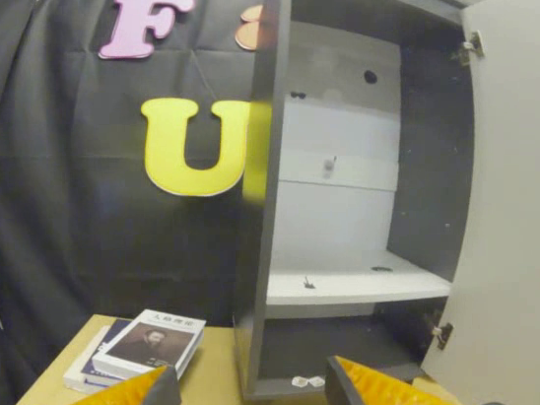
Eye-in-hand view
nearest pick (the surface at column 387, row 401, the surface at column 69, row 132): the surface at column 387, row 401
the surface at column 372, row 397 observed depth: 10 centimetres
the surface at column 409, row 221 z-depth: 66 centimetres
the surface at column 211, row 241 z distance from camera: 89 centimetres
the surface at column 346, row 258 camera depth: 64 centimetres
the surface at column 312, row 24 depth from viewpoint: 68 centimetres
